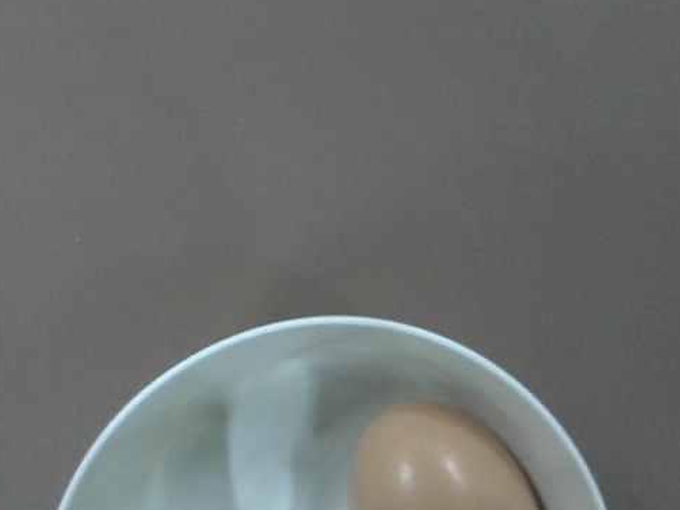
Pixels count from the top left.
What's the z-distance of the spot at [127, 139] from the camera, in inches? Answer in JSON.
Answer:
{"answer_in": 7.5}
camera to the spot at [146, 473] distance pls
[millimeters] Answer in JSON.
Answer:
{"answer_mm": 160}
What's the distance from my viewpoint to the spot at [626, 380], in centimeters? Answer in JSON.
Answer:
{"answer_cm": 19.7}
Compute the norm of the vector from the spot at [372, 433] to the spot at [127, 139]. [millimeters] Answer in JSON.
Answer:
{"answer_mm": 108}
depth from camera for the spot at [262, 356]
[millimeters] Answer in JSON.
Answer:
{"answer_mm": 155}
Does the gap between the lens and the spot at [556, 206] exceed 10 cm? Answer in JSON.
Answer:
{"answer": true}
